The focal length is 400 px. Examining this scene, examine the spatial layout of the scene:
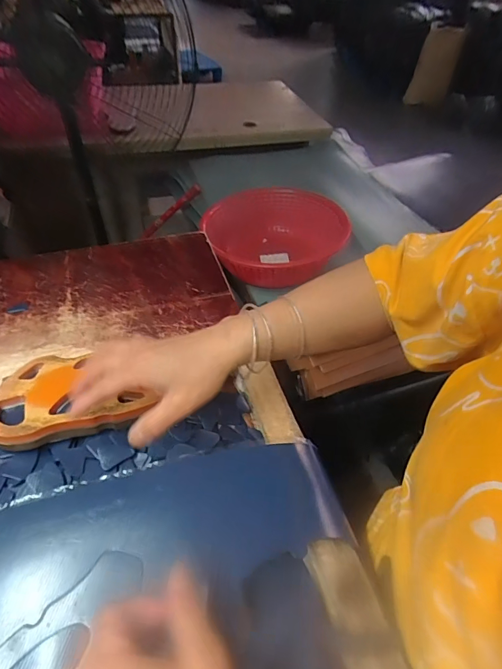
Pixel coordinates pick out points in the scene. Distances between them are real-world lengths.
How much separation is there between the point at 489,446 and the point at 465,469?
0.058ft

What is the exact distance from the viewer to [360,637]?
0.282 meters

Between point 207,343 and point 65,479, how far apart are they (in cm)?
17.4

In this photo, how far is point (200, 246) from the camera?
0.645 meters

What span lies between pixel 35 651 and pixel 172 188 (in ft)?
4.551

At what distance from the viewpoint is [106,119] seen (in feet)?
4.641

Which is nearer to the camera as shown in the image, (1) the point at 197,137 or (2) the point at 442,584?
(2) the point at 442,584

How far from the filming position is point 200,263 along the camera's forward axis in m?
0.614

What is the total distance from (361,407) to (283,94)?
1.539 meters

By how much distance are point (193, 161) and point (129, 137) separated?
249 millimetres

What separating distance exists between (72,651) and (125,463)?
0.136 m

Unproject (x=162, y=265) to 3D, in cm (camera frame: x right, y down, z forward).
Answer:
(-13.6, -10.6, 60.9)

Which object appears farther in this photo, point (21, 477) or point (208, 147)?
point (208, 147)

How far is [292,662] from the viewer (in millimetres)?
265

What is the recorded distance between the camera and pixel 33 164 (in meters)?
1.246

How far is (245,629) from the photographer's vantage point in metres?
0.273

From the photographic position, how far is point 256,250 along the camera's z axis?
1.096 m

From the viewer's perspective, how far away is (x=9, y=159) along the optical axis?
1215 mm

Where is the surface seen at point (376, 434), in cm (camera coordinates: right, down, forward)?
(37.1, 29.6, 118.2)

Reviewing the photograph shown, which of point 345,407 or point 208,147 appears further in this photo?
point 208,147

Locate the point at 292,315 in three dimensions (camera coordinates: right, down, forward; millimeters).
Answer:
(36, -16, 348)

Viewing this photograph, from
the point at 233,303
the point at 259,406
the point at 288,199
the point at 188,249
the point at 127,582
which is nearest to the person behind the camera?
the point at 127,582

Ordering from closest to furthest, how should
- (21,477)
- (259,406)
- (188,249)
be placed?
(21,477) < (259,406) < (188,249)
